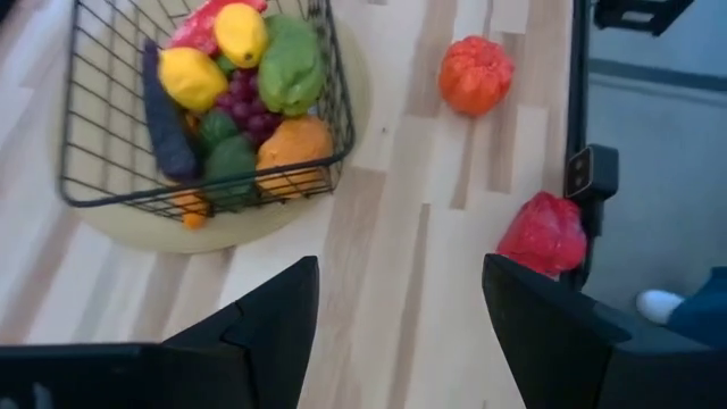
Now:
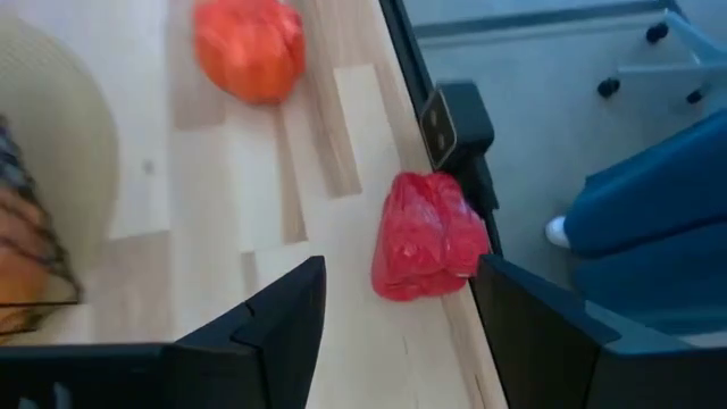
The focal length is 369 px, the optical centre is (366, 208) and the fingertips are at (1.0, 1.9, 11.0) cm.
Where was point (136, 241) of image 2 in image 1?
[367, 173]
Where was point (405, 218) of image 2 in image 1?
[538, 218]
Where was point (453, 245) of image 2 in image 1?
[562, 246]
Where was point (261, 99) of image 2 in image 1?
[465, 112]
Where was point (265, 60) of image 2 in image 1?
[482, 91]
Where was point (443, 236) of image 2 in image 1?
[558, 237]
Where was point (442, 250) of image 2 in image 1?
[554, 245]
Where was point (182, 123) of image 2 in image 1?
[411, 110]
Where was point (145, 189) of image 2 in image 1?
[380, 143]
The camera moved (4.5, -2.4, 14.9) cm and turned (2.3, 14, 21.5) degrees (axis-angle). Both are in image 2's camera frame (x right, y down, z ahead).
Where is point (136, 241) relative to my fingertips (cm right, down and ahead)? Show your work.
In image 1: (367, 173)
Lens distortion: small
With the camera's turn undone = (367, 173) rotated by (-2.3, -14, -21.5) degrees = (267, 206)
Parallax in x = 267 - 136 = 131 px
Pixels from centre = 267 - 366 = -99 px
Depth = (focal length × move right - pixels from centre × move ahead) / parallax = (369 × 4.5 - (-99) × 14.9) / 131 = (1660.5 - (-1475.1)) / 131 = 3135.6 / 131 = 23.9 cm
Right of the camera = (x - centre x) × depth / focal length = (136 - 366) × 23.9 / 369 = -14.9 cm
Down from the camera = (y - centre y) × depth / focal length = (241 - 208) × 23.9 / 369 = 2.1 cm
From the fingertips = (right, down, depth) - fingertips = (-14.9, 2.1, 23.9) - (1.0, 1.9, 11.0) = (-15.9, 0.2, 12.9) cm
Between the fingers? no
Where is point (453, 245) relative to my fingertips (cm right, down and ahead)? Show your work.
In image 1: (562, 246)
Lens distortion: small
With the camera's turn undone = (562, 246) rotated by (-2.3, -14, -21.5) degrees = (463, 204)
Parallax in y = 204 - 245 = -41 px
Pixels from centre = 204 - 208 = -4 px
Depth = (focal length × move down - pixels from centre × move ahead) / parallax = (369 × (-2.4) - (-4) × 14.9) / (-41) = (-885.6 - (-59.6)) / (-41) = -826 / (-41) = 20.1 cm
Right of the camera = (x - centre x) × depth / focal length = (453 - 366) × 20.1 / 369 = 4.7 cm
Down from the camera = (y - centre y) × depth / focal length = (245 - 208) × 20.1 / 369 = 2.0 cm
From the fingertips = (right, down, depth) - fingertips = (4.7, 2.0, 20.1) - (1.0, 1.9, 11.0) = (3.7, 0.1, 9.1) cm
Between the fingers? no
